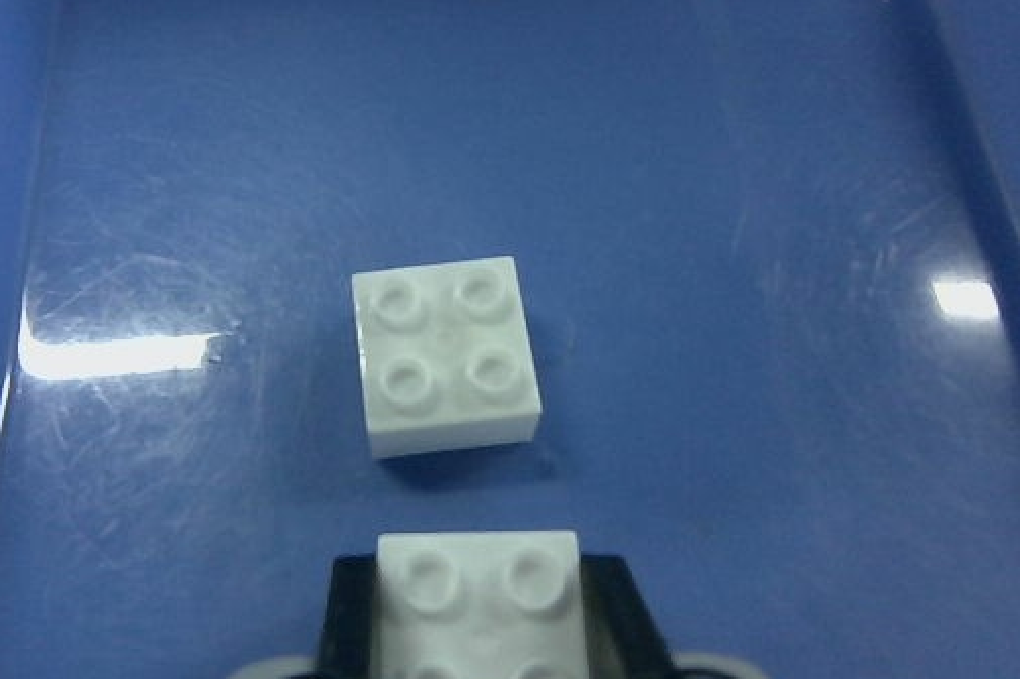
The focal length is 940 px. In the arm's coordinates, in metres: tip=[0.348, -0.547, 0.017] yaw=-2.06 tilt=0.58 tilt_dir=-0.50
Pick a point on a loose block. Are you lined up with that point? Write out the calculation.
Loose block: pixel (445, 358)
Going straight down, the gripper lands at: (480, 621)
Offset right in the image ≈ -0.004 m
Offset up in the image ≈ 0.044 m
Image right, in the arm's axes = (cos(yaw), sin(yaw)) = (cos(-2.06), sin(-2.06)) = (-0.470, -0.883)
Image up, in the arm's axes = (-sin(yaw), cos(yaw)) = (0.883, -0.470)
Move = offset right × image right + offset up × image up = -0.004 × (-0.470, -0.883) + 0.044 × (0.883, -0.470) = (0.041, -0.017) m
Target = tip + move = (0.348, -0.547) + (0.041, -0.017) = (0.389, -0.564) m
Length of the move = √(0.041² + (-0.017)²) = 0.044 m
Lined up (within 0.02 m)? 0.044 ≥ 0.02, so no
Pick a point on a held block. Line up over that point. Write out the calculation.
Held block: pixel (484, 643)
Going straight down, the gripper lands at: (480, 621)
Offset right in the image ≈ 0.000 m
Offset up in the image ≈ -0.006 m
Image right, in the arm's axes = (cos(yaw), sin(yaw)) = (cos(-2.06), sin(-2.06)) = (-0.470, -0.883)
Image up, in the arm's axes = (-sin(yaw), cos(yaw)) = (0.883, -0.470)
Move = offset right × image right + offset up × image up = 0.000 × (-0.470, -0.883) + (-0.006) × (0.883, -0.470) = (-0.005, 0.003) m
Target = tip + move = (0.348, -0.547) + (-0.005, 0.003) = (0.343, -0.544) m
Length of the move = √((-0.005)² + 0.003²) = 0.006 m
Lined up before the move (within 0.02 m)? 0.006 < 0.02, so yes
